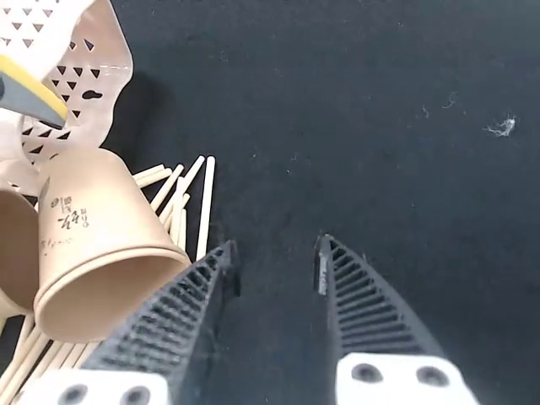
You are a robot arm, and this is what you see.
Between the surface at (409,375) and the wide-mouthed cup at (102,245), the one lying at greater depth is the wide-mouthed cup at (102,245).
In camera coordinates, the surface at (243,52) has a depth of 33 centimeters.
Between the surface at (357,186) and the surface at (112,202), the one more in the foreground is the surface at (112,202).
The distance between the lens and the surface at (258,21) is 35 centimeters.
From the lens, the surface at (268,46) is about 33 centimeters away.
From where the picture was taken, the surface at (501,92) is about 30 centimeters away.
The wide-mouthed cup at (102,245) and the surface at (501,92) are 31 centimeters apart.
